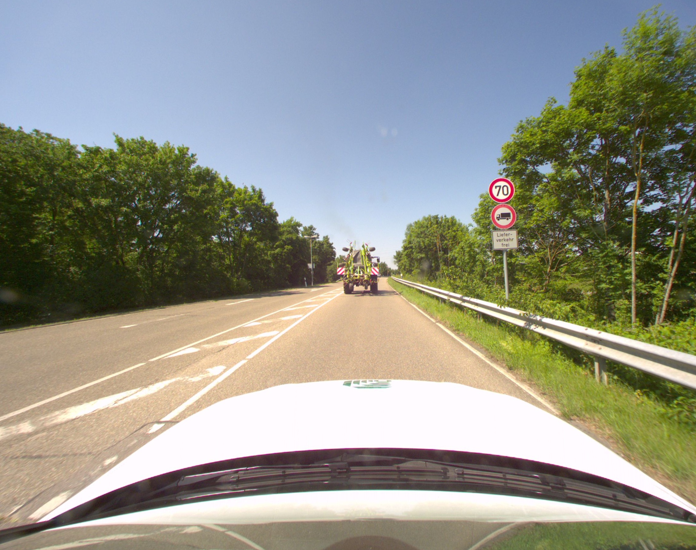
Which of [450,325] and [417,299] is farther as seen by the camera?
[417,299]

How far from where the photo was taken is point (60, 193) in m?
14.3

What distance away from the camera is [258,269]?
37.1 metres

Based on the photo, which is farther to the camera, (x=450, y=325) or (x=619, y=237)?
(x=619, y=237)

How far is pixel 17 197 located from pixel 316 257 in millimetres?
47035

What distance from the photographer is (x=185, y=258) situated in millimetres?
24444

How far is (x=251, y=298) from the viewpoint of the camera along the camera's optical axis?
61.4 feet

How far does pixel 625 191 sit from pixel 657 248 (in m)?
3.66

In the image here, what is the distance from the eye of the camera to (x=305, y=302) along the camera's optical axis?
48.6 feet

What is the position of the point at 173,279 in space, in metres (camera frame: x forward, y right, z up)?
(22.91, -12.89, -0.31)

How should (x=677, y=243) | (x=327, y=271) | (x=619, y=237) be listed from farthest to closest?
(x=327, y=271) → (x=619, y=237) → (x=677, y=243)

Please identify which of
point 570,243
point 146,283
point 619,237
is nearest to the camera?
point 619,237

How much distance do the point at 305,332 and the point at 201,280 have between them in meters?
21.7

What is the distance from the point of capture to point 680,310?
374 inches

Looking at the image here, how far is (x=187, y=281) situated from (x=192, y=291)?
32.6 inches

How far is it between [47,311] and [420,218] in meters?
34.9

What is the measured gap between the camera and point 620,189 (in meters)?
12.1

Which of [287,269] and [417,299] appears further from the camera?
[287,269]

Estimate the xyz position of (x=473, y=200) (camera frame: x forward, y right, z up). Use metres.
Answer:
(7.12, 3.10, 1.79)

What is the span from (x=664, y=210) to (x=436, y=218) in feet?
86.7

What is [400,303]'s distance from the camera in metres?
13.5

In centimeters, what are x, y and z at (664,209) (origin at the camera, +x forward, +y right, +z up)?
(1006, 1139, 233)

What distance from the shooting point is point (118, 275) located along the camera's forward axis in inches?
724
